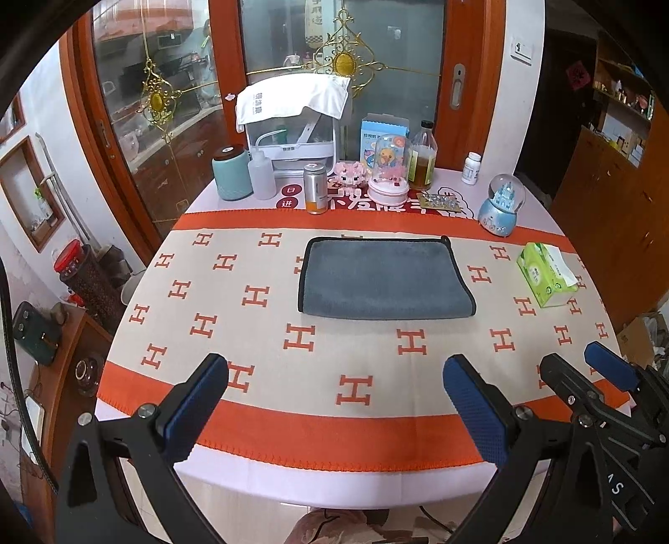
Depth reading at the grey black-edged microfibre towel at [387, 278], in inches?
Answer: 17.6 inches
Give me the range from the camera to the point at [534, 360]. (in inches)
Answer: 13.5 inches
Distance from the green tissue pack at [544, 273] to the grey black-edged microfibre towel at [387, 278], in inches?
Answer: 13.2 inches
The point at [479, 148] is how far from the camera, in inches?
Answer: 27.4 inches
